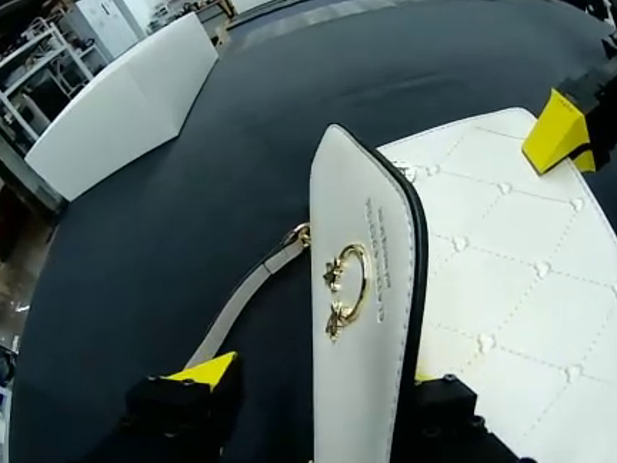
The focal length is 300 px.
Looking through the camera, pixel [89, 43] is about 106.4 inches away.
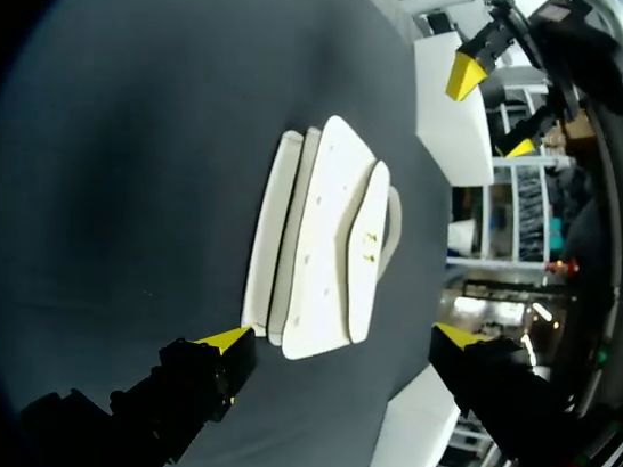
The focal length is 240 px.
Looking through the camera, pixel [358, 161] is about 8.8 inches away.
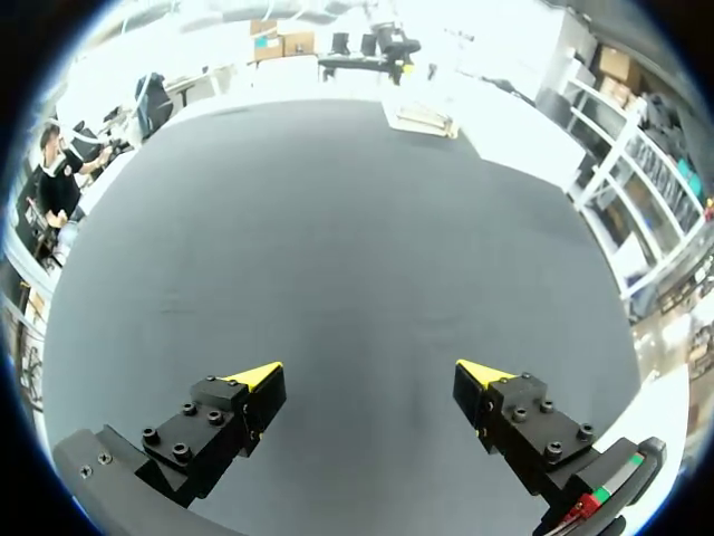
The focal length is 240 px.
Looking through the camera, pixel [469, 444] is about 6.6 inches away.
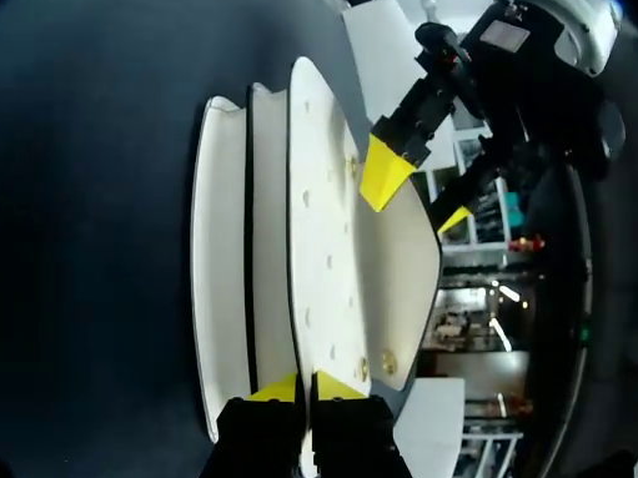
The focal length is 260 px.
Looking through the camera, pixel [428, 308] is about 6.3 inches away.
